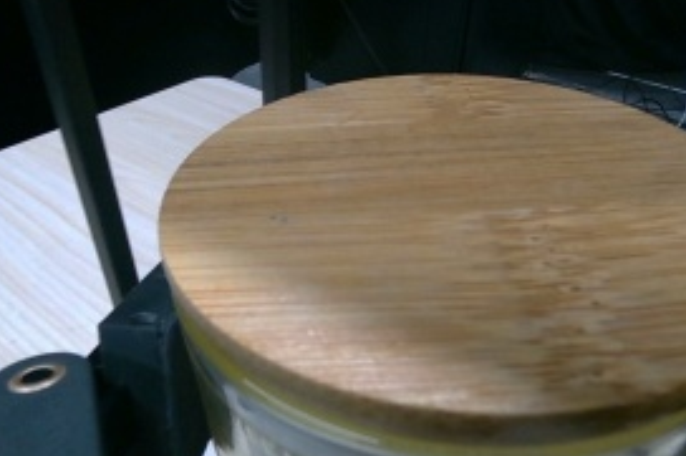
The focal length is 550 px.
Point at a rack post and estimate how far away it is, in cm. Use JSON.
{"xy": [79, 112], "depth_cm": 18.1}
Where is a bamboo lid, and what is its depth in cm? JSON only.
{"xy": [475, 235], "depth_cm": 6.3}
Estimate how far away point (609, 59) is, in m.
1.998
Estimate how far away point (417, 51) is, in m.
1.608
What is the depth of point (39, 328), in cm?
28.0
